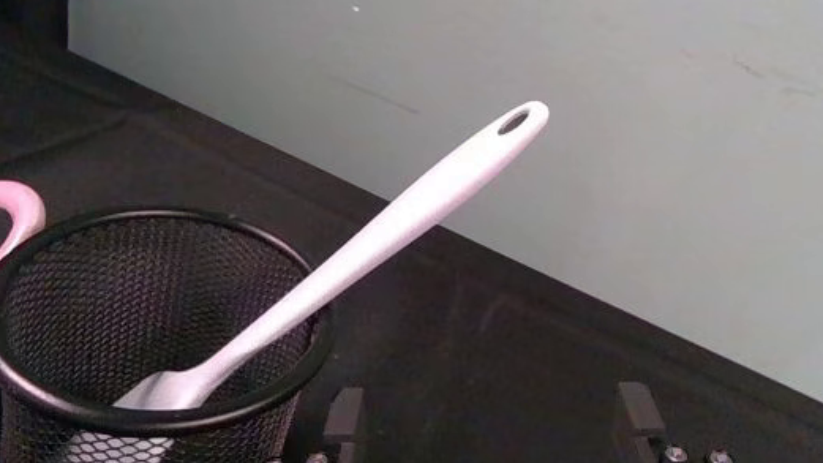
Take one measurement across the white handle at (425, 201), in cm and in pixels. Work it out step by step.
Real size ~ 12.9 cm
Edge pixels: (207, 377), (545, 106)
Apparent size = sqrt((545 - 207)**2 + (377 - 106)**2) = 433 px
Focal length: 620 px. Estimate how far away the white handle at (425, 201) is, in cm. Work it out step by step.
Depth = focal length * real size / apparent size = 620 * 12.9 / 433 = 18.5 cm
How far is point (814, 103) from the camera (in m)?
0.627
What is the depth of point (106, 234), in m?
0.193
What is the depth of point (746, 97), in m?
0.644
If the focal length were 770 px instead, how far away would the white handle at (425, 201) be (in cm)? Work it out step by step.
Depth = focal length * real size / apparent size = 770 * 12.9 / 433 = 22.9 cm
